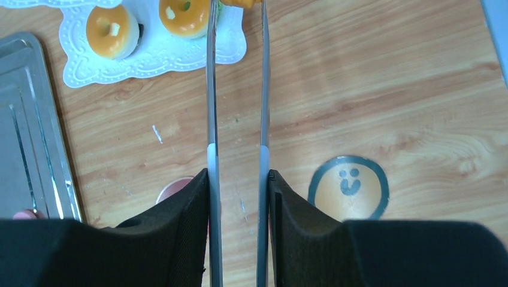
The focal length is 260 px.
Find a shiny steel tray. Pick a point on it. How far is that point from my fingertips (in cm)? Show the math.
Where the fingertips would meet: at (241, 176), depth ≈ 14.9 cm
Shiny steel tray: at (36, 177), depth ≈ 37.9 cm
Ahead = object depth - fingertip depth = 37.9 - 14.9 = 23.0 cm
Right of the fingertips ≈ -31.4 cm
Down from the fingertips ≈ 3.4 cm
Straight-line distance = √(ahead² + right² + down²) = √(23.0² + (-31.4)² + 3.4²) = 39.1 cm
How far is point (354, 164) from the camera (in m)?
0.280
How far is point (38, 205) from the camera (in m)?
0.380
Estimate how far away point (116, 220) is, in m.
0.351
